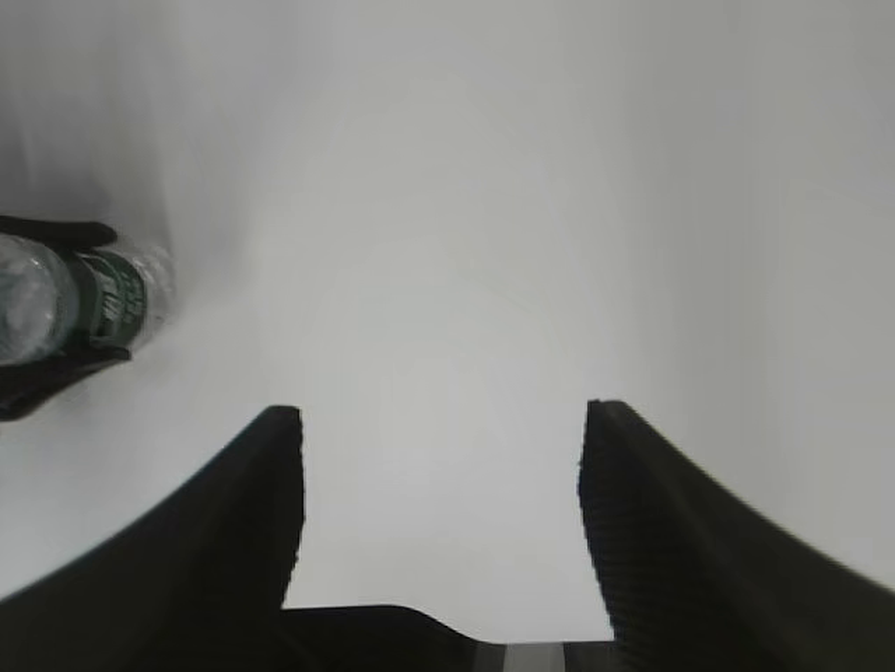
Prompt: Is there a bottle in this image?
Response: yes

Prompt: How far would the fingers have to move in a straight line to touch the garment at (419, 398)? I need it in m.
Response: not in this picture

